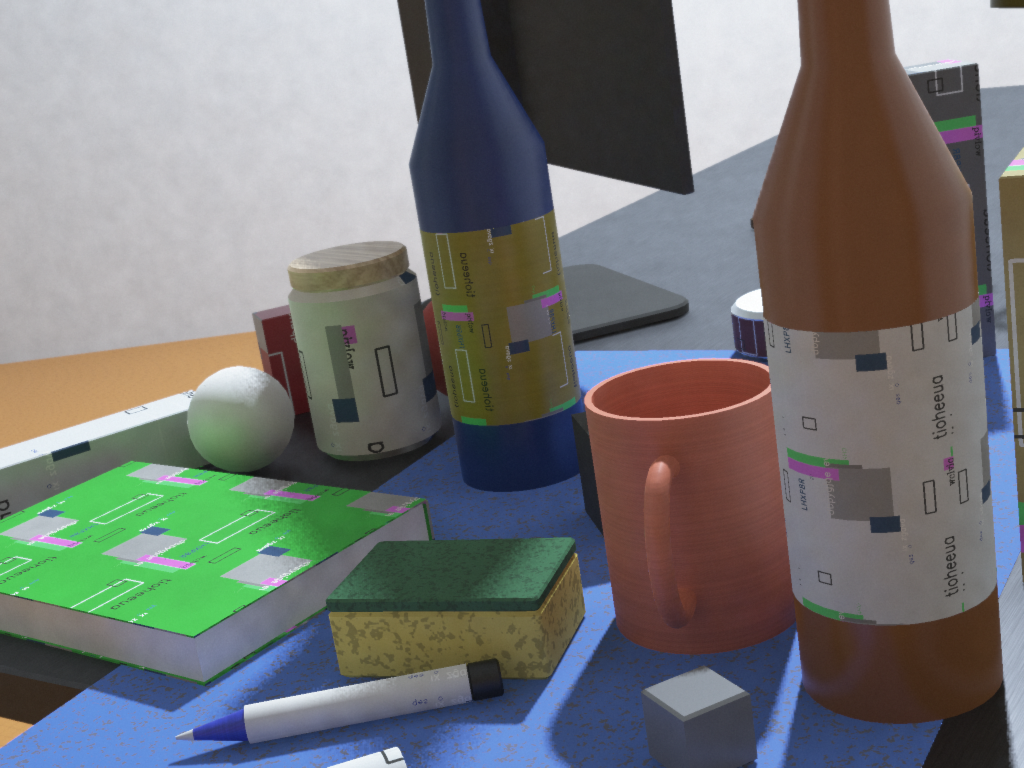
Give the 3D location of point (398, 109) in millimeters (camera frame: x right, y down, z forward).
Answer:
(-315, -761, 4118)

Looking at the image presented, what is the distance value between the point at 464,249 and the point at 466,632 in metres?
0.251

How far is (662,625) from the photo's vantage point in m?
0.621

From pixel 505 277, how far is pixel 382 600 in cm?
23.4

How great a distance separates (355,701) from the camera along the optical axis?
0.599 m

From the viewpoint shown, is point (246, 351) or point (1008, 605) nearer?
point (1008, 605)

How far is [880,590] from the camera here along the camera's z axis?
530 mm

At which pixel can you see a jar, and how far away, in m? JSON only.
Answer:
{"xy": [364, 350], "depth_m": 0.903}

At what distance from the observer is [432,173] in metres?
0.793

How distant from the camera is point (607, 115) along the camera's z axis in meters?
1.003

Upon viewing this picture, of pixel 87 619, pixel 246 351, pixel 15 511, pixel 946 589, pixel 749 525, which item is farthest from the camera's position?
pixel 246 351

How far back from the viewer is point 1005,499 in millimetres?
723

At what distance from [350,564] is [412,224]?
3523 millimetres

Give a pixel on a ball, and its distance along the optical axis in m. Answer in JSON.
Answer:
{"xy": [240, 419], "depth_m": 0.907}

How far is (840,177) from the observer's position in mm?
495

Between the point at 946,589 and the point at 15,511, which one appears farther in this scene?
the point at 15,511

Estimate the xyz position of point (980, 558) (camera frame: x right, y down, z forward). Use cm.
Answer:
(16.9, 6.3, 53.5)

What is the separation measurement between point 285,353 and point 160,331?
11.297 feet

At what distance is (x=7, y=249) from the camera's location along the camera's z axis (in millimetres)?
4328
